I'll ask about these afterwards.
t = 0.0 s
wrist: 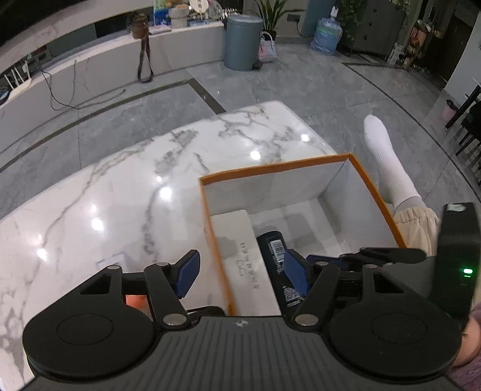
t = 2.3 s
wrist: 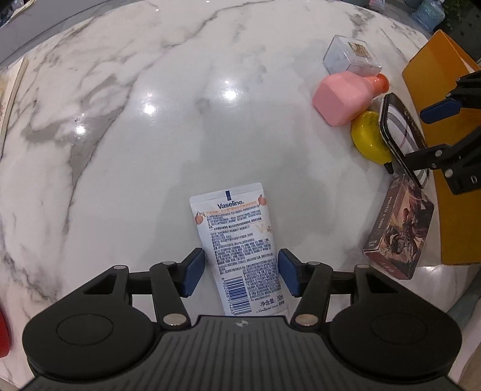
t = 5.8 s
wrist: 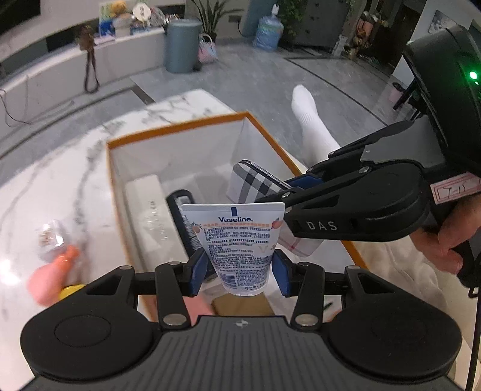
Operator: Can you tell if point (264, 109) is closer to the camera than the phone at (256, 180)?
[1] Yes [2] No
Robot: 2
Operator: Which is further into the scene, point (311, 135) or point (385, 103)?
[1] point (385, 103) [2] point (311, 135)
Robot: 1
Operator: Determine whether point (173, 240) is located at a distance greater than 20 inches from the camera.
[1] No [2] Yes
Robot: 1
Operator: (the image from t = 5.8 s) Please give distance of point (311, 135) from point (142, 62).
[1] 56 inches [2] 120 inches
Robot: 1
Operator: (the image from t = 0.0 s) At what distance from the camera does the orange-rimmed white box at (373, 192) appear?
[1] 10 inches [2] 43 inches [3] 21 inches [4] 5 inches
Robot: 1
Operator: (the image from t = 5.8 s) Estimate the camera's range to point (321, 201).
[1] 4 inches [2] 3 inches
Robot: 1
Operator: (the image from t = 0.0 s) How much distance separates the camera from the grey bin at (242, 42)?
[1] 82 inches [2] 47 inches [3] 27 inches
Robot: 2
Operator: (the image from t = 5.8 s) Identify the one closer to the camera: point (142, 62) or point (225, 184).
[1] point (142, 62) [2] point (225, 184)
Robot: 2
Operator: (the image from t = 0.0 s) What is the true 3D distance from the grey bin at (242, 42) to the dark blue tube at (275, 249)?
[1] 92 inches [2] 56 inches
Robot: 2
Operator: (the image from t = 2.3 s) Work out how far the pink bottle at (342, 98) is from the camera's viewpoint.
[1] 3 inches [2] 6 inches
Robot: 2
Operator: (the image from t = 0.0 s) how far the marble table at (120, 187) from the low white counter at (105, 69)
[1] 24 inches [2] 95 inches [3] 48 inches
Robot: 3
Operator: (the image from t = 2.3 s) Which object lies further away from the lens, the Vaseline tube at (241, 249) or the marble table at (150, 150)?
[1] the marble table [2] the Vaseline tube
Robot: 1
